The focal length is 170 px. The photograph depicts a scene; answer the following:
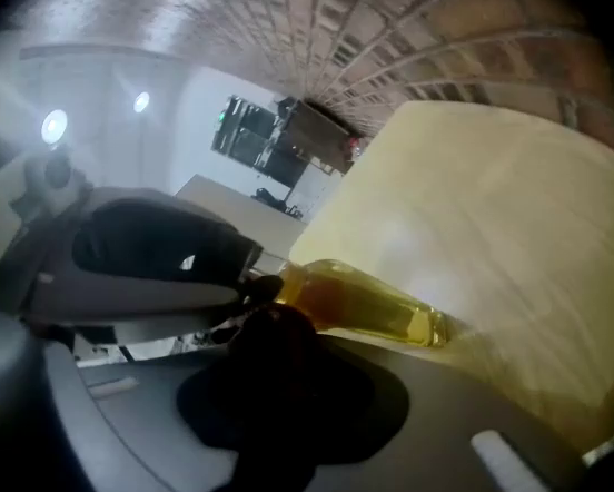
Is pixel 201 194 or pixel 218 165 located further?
pixel 218 165

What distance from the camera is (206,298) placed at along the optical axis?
0.061 meters

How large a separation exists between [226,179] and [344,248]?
5.661m

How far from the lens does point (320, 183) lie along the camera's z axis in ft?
10.742

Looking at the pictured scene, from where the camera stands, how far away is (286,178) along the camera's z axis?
5001 millimetres

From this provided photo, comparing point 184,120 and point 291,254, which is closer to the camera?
point 291,254

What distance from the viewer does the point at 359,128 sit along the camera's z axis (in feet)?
4.433

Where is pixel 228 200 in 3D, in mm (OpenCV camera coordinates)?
(-925, -542, 1839)

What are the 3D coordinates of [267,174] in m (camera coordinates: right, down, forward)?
(-1.215, -2.254, 4.939)

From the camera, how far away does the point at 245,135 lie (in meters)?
4.304

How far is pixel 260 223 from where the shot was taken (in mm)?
1926

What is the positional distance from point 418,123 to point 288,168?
16.845 ft

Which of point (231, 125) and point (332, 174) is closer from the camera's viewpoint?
point (332, 174)

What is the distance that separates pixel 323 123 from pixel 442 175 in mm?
1770

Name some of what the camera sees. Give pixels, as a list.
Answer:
- dark cloth [276,386]
- bottle [369,306]

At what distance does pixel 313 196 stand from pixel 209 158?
3.737 meters

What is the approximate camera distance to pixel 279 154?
4.649 meters

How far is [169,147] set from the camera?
388.7cm
